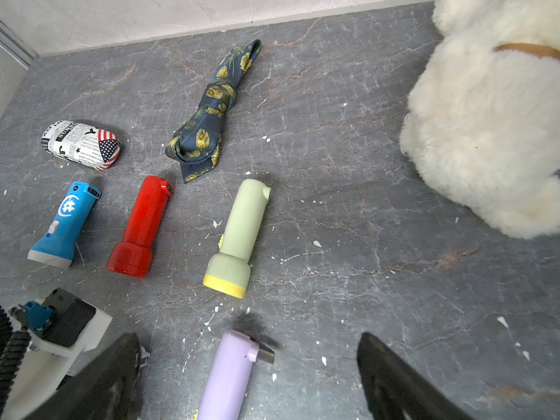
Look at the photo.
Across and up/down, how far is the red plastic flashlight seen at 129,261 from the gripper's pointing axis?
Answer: 14.2 cm left; 8.2 cm down
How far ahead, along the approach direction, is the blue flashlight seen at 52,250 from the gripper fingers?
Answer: ~18.6 cm
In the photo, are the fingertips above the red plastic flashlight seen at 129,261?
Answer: no
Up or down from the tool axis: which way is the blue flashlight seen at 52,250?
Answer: down
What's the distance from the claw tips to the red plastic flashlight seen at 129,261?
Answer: ~22.4 cm
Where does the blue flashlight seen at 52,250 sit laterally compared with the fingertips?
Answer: 26.0 cm left
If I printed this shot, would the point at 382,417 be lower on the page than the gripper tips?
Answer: yes
